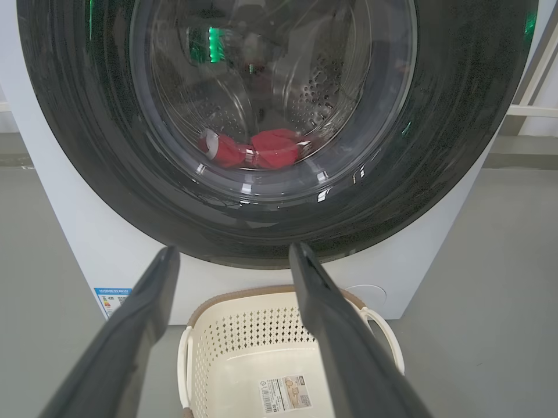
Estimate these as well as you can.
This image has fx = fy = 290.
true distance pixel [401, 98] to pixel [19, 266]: 0.830 meters
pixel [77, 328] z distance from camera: 0.487 meters
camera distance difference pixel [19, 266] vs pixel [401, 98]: 0.260 meters
